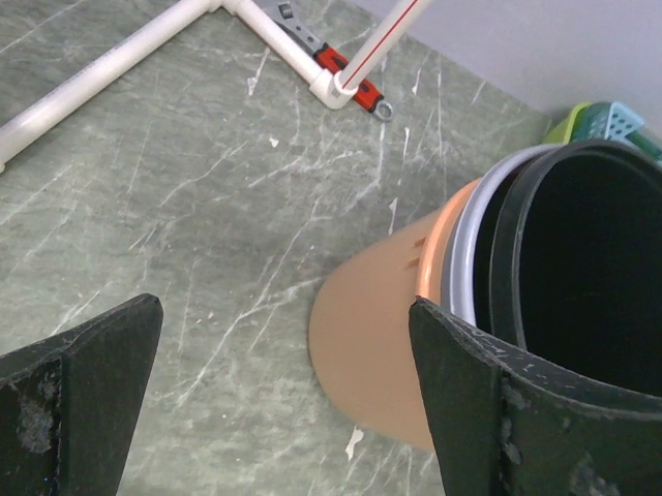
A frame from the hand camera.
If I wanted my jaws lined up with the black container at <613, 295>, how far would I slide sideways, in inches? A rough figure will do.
9 in to the right
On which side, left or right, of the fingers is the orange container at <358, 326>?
Right
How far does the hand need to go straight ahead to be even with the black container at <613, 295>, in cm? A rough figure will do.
11 cm
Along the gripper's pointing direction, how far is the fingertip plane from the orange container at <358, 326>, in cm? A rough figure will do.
11 cm
